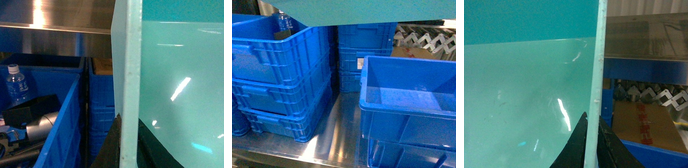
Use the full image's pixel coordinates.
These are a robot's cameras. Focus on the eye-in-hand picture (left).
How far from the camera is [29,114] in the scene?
49.7cm

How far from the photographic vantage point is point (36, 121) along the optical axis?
19.89 inches

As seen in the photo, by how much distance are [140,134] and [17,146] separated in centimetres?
50.6

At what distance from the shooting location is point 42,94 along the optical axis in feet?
2.219

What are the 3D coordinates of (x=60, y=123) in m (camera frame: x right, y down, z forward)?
(-0.130, 0.100, 0.417)

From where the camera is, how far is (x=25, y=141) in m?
0.482

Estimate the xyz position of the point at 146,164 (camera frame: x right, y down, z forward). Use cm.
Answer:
(1.6, 3.8, 7.5)

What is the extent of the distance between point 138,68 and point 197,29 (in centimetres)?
13.5

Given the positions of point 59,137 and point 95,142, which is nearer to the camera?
point 59,137

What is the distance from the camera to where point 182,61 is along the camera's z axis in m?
0.161

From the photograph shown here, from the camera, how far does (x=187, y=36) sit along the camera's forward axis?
16.2 cm

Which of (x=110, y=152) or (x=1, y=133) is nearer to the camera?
(x=110, y=152)

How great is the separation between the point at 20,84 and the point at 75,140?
0.293 meters

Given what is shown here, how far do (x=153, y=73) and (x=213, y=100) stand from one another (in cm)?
6.8

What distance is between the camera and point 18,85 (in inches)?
22.83

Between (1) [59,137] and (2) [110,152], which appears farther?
(1) [59,137]

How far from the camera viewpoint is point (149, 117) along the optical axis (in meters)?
0.154
